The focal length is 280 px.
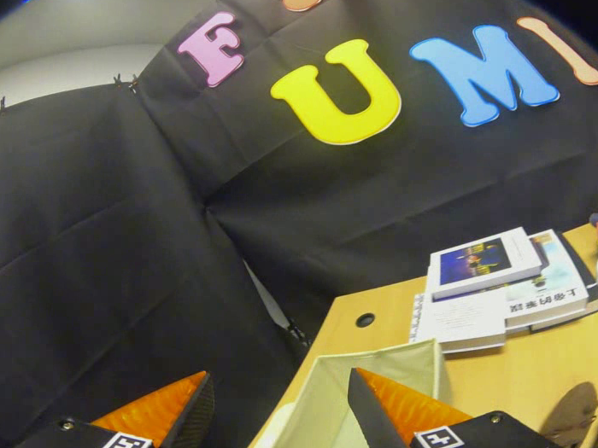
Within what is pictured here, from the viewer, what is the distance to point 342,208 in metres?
0.837

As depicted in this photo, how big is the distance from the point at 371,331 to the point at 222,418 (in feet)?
2.021

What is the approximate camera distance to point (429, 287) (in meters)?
0.536

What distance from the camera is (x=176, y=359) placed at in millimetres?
685

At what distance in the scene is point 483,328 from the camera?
353 millimetres

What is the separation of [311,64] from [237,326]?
39.40 inches

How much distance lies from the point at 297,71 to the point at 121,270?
32.74 inches

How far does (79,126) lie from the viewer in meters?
0.690

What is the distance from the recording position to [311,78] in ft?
2.315

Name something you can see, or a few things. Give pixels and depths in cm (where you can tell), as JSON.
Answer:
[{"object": "tabletop", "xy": [536, 375]}, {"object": "open fabric storage box", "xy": [323, 426], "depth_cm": 31.2}]

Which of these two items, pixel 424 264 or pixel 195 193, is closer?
pixel 424 264

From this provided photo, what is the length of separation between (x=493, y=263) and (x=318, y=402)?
43.8cm

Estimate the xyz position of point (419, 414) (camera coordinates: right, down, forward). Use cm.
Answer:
(5.0, 8.2, 7.7)

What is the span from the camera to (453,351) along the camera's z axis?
1.229ft

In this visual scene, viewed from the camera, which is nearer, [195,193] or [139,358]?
[139,358]

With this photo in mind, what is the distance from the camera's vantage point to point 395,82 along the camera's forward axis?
2.053 ft

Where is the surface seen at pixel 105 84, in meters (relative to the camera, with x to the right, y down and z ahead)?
(-0.764, -0.717, 0.814)

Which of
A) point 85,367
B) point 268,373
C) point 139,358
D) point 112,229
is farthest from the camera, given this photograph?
point 268,373
